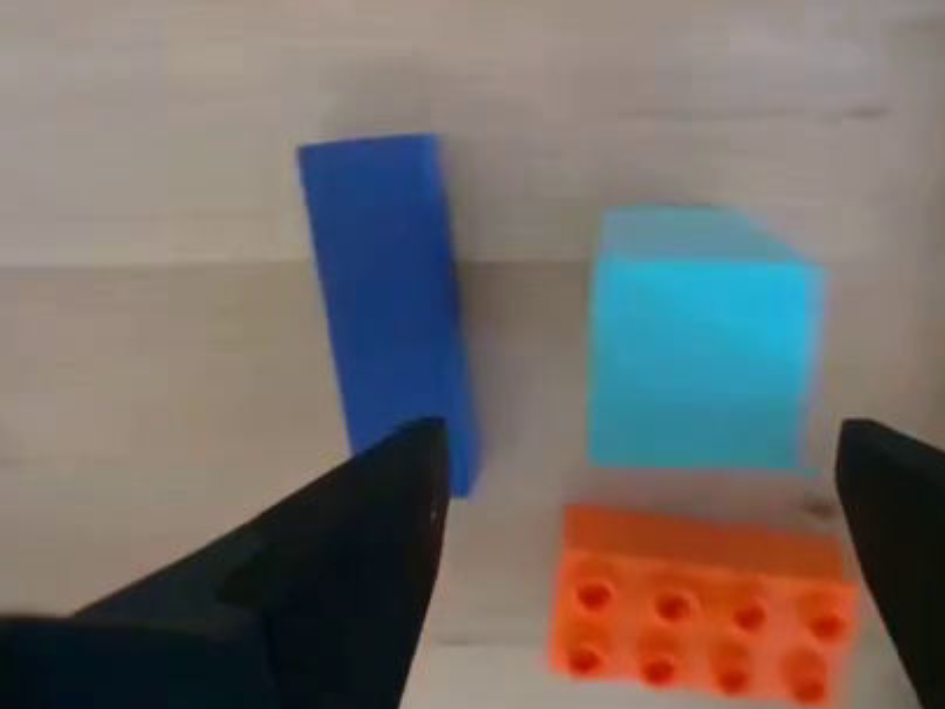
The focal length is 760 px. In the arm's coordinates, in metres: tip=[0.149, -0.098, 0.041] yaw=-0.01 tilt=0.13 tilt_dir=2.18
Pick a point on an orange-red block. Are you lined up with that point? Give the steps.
Orange-red block: pixel (700, 595)
Spot straight below the gripper: (650, 446)
Offset right in the picture: about 0.012 m
Offset up in the picture: about -0.047 m
Picture right, in the arm's axes = (cos(yaw), sin(yaw)) = (cos(-0.01), sin(-0.01)) = (1.000, -0.010)
Picture up, in the arm's axes = (-sin(yaw), cos(yaw)) = (0.010, 1.000)
Move = offset right * picture right + offset up * picture up = 0.012 * (1.000, -0.010) + (-0.047) * (0.010, 1.000) = (0.012, -0.047) m
Target = tip + move = (0.149, -0.098) + (0.012, -0.047) = (0.161, -0.145) m
Distance to move = sqrt(0.012^2 + (-0.047)^2) = 0.049 m
Lined up (within 0.02 m)? 0.049 >= 0.02, so no
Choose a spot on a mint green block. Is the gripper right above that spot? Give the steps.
Mint green block: pixel (695, 368)
Spot straight below the gripper: (650, 446)
Offset right in the picture: about 0.006 m
Offset up in the picture: about 0.012 m
Picture right, in the arm's axes = (cos(yaw), sin(yaw)) = (cos(-0.01), sin(-0.01)) = (1.000, -0.010)
Picture up, in the arm's axes = (-sin(yaw), cos(yaw)) = (0.010, 1.000)
Move = offset right * picture right + offset up * picture up = 0.006 * (1.000, -0.010) + 0.012 * (0.010, 1.000) = (0.006, 0.012) m
Target = tip + move = (0.149, -0.098) + (0.006, 0.012) = (0.155, -0.086) m
Distance to move = sqrt(0.006^2 + 0.012^2) = 0.013 m
Lined up (within 0.02 m)? 0.013 < 0.02, so yes
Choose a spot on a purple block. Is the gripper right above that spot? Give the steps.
Purple block: pixel (384, 307)
Spot straight below the gripper: (650, 446)
Offset right in the picture: about -0.049 m
Offset up in the picture: about 0.012 m
Picture right, in the arm's axes = (cos(yaw), sin(yaw)) = (cos(-0.01), sin(-0.01)) = (1.000, -0.010)
Picture up, in the arm's axes = (-sin(yaw), cos(yaw)) = (0.010, 1.000)
Move = offset right * picture right + offset up * picture up = -0.049 * (1.000, -0.010) + 0.012 * (0.010, 1.000) = (-0.049, 0.012) m
Target = tip + move = (0.149, -0.098) + (-0.049, 0.012) = (0.100, -0.086) m
Distance to move = sqrt((-0.049)^2 + 0.012^2) = 0.050 m
Lined up (within 0.02 m)? 0.050 >= 0.02, so no
